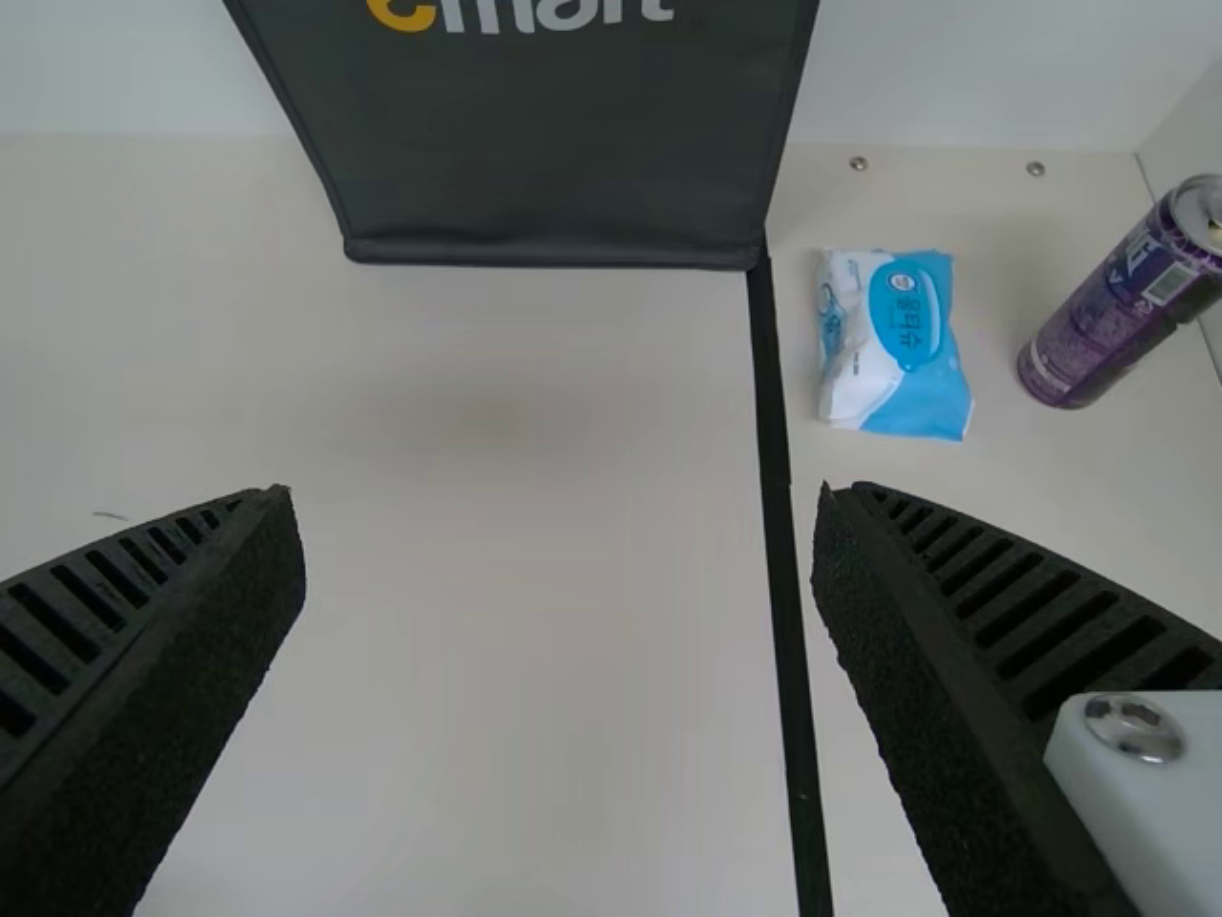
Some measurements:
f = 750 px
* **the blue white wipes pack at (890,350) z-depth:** 45.1 cm
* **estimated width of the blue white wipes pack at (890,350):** 8.2 cm
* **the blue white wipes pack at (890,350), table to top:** 5.8 cm
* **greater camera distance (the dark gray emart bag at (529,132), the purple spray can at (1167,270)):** the dark gray emart bag
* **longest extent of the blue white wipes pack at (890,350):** 11.8 cm
